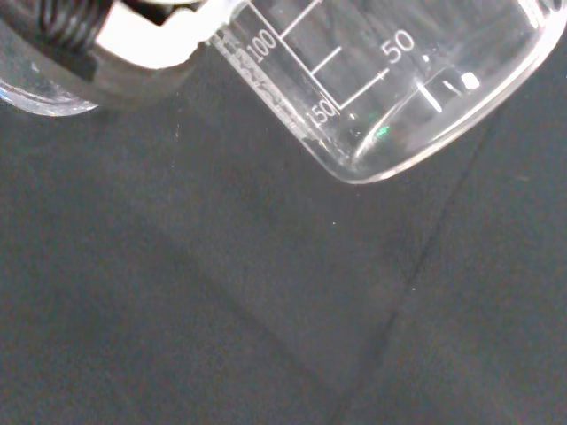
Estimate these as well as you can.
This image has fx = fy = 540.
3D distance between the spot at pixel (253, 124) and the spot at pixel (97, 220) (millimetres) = 94
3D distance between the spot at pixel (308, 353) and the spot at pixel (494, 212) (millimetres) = 174
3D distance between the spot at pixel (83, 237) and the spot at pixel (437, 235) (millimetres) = 208
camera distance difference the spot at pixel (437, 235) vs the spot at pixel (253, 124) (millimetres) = 54
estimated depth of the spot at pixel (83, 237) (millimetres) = 229
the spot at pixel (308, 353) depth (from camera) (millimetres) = 275
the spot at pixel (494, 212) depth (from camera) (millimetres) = 366
